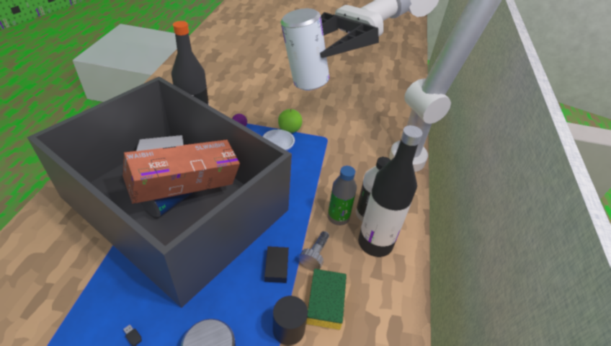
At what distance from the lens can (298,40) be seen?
630 millimetres

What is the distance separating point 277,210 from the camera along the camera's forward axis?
32.74 inches

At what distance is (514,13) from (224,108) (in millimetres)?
769

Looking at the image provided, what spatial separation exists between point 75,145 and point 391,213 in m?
0.656

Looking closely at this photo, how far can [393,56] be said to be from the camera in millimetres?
1421

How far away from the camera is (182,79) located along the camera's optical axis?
87.8 centimetres

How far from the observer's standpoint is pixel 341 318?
67.7cm

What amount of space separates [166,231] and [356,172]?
0.463m

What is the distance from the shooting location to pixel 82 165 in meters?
0.853

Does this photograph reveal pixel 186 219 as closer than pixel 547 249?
No

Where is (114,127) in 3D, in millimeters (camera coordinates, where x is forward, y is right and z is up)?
(874, -424, 100)

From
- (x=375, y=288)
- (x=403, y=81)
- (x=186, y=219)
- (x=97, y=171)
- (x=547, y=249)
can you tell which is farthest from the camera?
(x=403, y=81)

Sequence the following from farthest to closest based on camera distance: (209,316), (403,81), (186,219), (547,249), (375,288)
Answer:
(403,81) → (186,219) → (375,288) → (209,316) → (547,249)

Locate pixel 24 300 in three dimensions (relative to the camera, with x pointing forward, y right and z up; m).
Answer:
(0.693, -0.497, -0.226)

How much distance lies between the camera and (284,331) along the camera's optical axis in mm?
631

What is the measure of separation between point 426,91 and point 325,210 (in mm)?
343

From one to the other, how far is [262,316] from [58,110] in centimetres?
201.9

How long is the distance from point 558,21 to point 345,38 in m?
2.262

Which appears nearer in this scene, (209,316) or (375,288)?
(209,316)

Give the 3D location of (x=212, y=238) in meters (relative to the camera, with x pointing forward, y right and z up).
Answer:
(0.670, -0.159, -0.111)

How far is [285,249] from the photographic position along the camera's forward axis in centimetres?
78.0

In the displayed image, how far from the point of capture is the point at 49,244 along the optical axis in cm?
77.6

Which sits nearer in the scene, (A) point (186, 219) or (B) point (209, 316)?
(B) point (209, 316)
